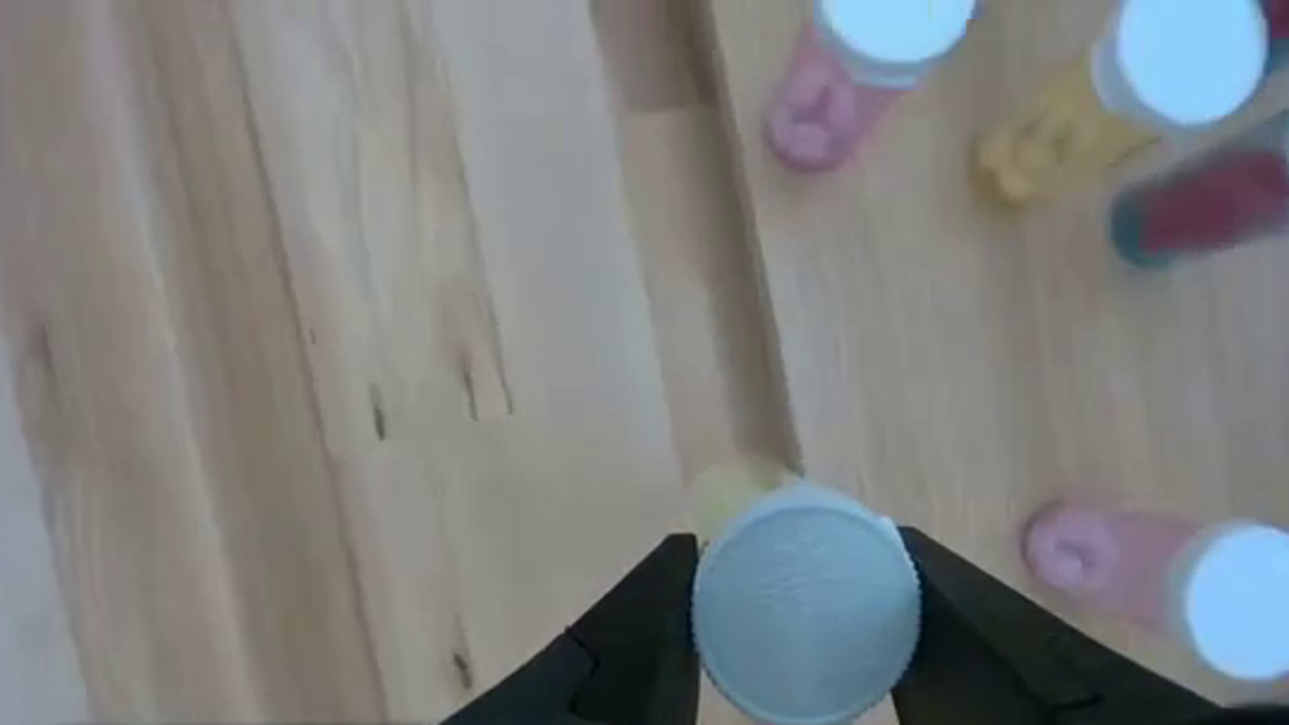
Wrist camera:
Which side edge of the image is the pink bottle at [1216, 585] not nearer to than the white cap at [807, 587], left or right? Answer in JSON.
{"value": "left"}
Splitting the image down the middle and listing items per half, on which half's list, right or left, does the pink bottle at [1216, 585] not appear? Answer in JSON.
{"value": "left"}
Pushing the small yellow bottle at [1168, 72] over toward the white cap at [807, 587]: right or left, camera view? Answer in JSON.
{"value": "left"}
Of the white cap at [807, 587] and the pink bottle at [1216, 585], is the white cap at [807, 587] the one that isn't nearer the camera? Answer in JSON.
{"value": "no"}
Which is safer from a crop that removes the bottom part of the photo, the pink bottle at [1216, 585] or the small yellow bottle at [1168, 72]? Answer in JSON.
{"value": "the small yellow bottle"}
